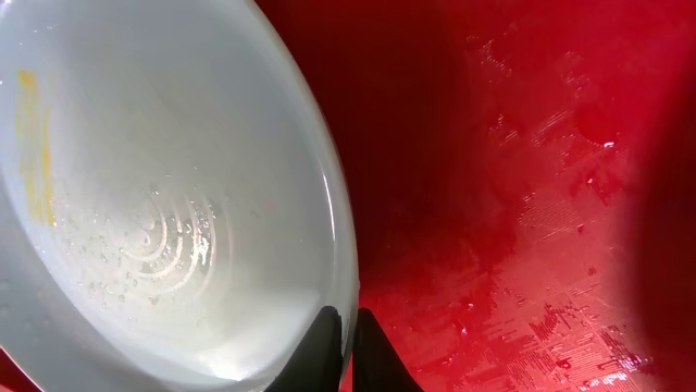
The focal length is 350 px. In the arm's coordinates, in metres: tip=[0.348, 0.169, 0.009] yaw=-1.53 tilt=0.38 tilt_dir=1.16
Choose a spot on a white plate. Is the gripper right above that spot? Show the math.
White plate: pixel (177, 243)
Spot straight below the gripper: (358, 299)
Error right in the image ≈ -0.066 m
Error up in the image ≈ 0.009 m
Image right, in the arm's axes = (cos(yaw), sin(yaw)) = (cos(-1.53), sin(-1.53)) = (0.041, -0.999)
Image up, in the arm's axes = (-sin(yaw), cos(yaw)) = (0.999, 0.041)
Move = error right × image right + error up × image up = -0.066 × (0.041, -0.999) + 0.009 × (0.999, 0.041) = (0.006, 0.066) m
Target = tip + move = (0.348, 0.169) + (0.006, 0.066) = (0.354, 0.235) m
Length of the move = √(0.006² + 0.066²) = 0.066 m
Lined up (within 0.02 m)? 0.066 ≥ 0.02, so no
